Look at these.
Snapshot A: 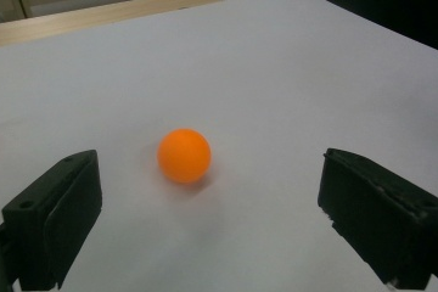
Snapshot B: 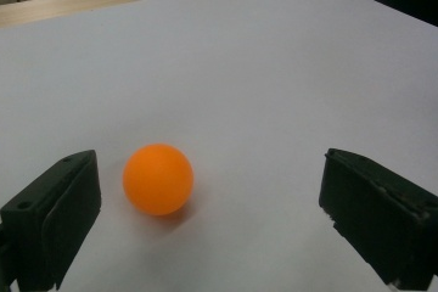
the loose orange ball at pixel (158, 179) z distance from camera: 0.14 meters
